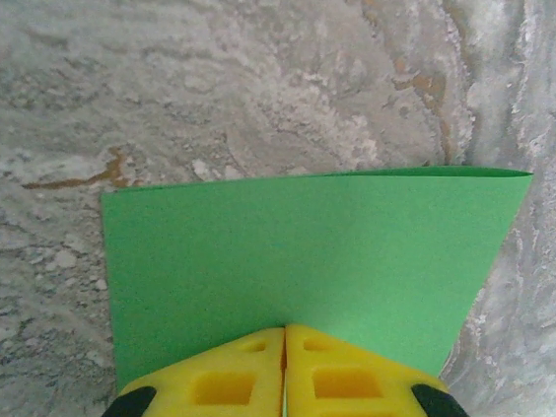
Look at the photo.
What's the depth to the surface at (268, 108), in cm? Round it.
about 6 centimeters
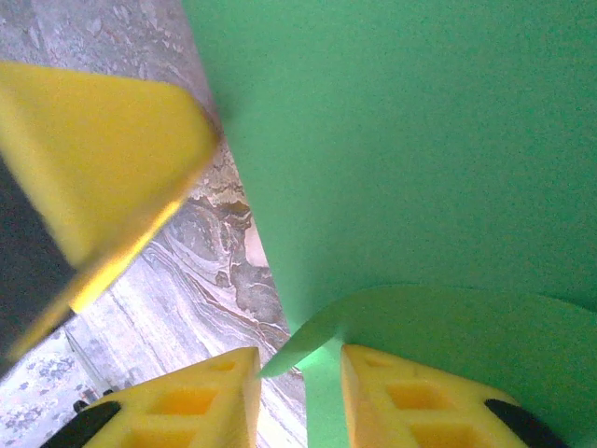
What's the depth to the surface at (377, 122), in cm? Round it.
about 6 centimeters
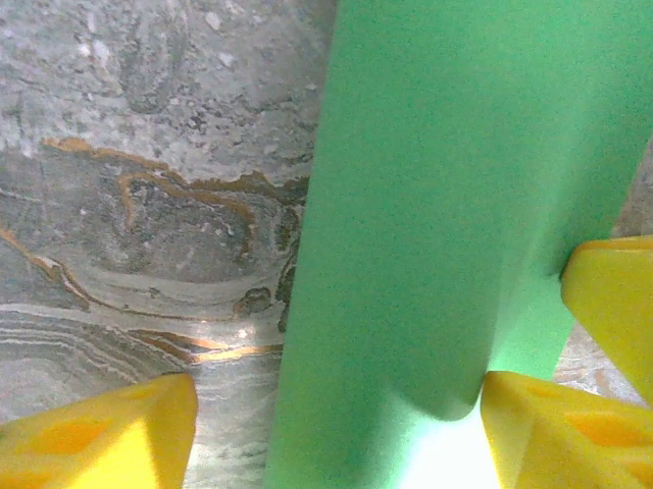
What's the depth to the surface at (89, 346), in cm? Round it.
about 9 centimeters
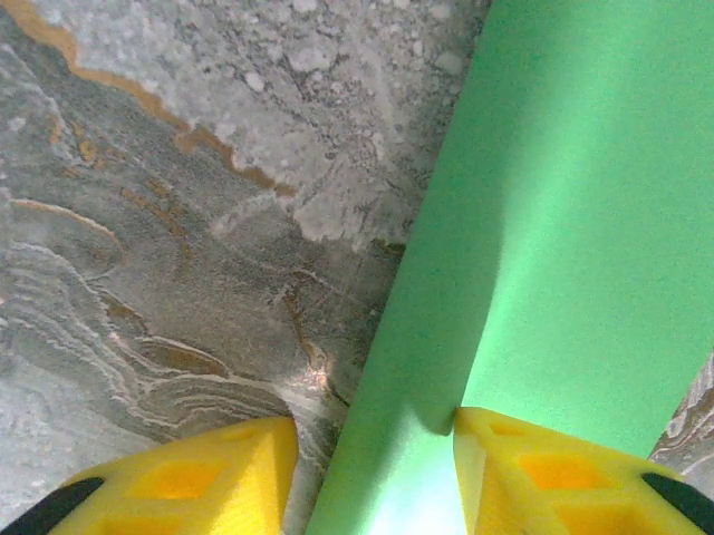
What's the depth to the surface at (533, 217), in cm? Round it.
about 8 centimeters
